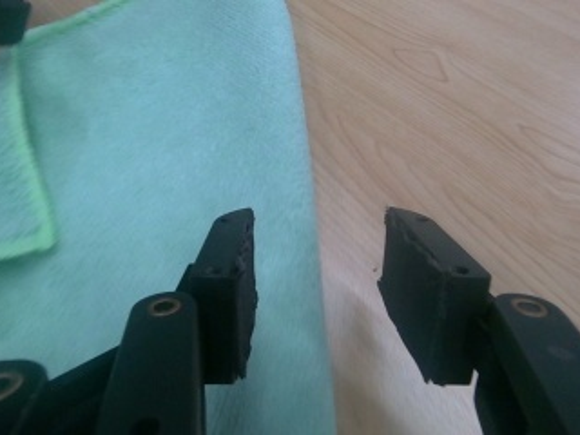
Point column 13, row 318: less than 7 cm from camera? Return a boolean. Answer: false
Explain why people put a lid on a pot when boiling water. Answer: A lid traps heat and steam, so the water boils faster.
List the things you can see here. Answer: A teal cloth, black gripper fingers, a wood-grain surface
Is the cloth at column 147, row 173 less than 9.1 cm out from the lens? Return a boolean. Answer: false
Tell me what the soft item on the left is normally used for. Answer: It is normally used for wiping or drying things.
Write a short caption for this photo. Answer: A black robot gripper hovers open over the edge of a teal cloth on a wood-grain surface.
